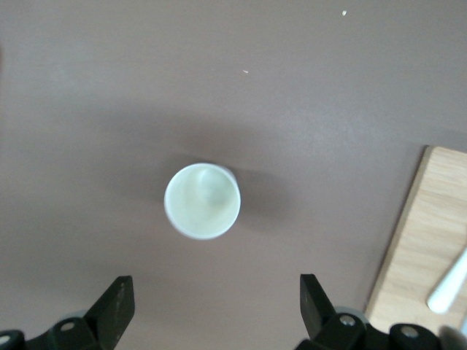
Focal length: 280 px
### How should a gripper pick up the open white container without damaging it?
Close the jaws gently around its sides and lift it straight up, keeping it upright.

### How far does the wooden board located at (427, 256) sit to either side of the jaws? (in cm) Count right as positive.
+24.2

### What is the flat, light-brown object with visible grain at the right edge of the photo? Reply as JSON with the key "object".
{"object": "wooden board"}

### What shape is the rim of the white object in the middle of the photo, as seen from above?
Round, like a circle

